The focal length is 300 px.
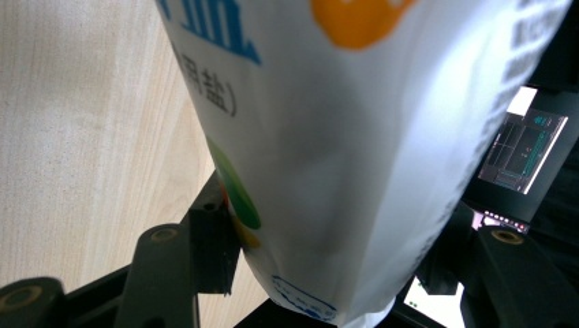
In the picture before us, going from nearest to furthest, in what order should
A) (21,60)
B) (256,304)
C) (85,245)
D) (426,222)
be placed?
(426,222) < (21,60) < (85,245) < (256,304)

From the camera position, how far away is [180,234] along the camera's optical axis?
0.230ft

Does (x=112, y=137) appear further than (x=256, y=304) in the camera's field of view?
No

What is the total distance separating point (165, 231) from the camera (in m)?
0.071

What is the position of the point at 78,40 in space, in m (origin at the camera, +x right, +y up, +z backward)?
(-0.097, 0.057, -0.135)

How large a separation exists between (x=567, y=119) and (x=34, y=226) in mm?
1357

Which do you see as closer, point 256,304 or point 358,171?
point 358,171

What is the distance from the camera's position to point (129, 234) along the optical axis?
0.199 meters

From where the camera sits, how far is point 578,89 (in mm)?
975

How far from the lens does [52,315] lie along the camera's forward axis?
53mm

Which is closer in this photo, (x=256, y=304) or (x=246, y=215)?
(x=246, y=215)

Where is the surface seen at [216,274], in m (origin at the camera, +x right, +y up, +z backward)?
(-0.020, -0.030, -0.080)

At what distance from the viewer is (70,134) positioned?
147 millimetres

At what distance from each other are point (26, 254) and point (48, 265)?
1.5 centimetres

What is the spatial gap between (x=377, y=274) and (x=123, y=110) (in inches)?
6.23

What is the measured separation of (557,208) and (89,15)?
1770 mm

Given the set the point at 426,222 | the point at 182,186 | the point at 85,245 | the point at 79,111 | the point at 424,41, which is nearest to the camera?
the point at 424,41

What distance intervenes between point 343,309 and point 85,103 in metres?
0.152

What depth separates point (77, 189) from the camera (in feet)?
0.523

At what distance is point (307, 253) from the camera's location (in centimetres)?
6.7

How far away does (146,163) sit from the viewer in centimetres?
19.0

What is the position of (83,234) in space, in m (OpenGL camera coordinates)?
(-0.120, -0.041, -0.172)

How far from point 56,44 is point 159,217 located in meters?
0.126
